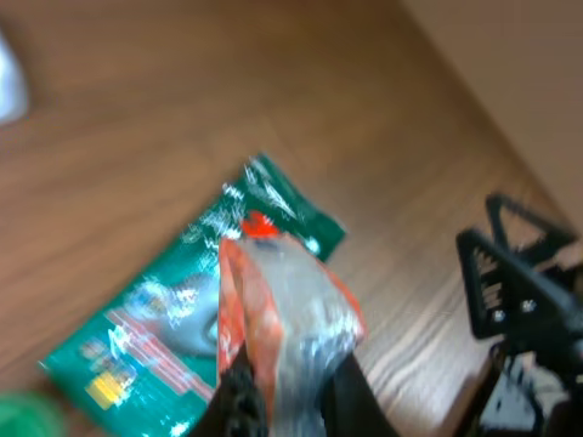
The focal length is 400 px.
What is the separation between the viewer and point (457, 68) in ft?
2.559

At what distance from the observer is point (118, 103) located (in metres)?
0.416

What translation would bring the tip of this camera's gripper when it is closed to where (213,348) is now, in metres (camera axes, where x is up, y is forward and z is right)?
(-0.082, 0.257, -0.071)

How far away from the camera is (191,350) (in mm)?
343

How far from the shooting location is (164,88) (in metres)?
0.450

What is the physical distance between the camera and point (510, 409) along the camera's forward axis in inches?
18.44

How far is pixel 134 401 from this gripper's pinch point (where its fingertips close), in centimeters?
27.2

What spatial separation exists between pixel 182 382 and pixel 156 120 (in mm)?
269

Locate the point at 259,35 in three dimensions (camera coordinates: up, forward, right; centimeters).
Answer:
(25.7, 55.3, -4.5)

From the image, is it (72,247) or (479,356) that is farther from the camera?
(479,356)

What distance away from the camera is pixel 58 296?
1.073ft

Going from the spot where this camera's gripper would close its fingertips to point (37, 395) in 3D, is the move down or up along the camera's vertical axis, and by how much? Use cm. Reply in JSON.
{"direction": "down", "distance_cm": 9.9}

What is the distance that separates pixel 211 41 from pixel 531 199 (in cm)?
62.9

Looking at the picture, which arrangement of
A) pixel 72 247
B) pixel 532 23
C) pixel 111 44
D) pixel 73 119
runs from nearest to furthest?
pixel 72 247
pixel 73 119
pixel 111 44
pixel 532 23

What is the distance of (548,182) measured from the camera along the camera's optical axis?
0.758 meters

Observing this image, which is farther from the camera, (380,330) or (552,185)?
(552,185)

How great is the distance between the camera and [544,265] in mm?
336

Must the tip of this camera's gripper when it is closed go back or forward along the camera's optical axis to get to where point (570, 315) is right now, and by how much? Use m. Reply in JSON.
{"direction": "forward", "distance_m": 0.149}

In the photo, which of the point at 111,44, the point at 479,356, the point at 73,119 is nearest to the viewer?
the point at 73,119

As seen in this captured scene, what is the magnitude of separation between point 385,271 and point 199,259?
239mm

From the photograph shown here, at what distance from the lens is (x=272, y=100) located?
0.519 metres

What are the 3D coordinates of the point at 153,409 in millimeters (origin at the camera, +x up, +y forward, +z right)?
(-153, 314, -110)

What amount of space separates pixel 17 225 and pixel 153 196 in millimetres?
116

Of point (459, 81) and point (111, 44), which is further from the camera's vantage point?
point (459, 81)

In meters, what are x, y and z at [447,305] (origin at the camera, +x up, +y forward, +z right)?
(-0.117, 0.526, 0.211)

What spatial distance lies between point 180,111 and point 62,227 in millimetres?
180

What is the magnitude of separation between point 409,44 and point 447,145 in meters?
0.220
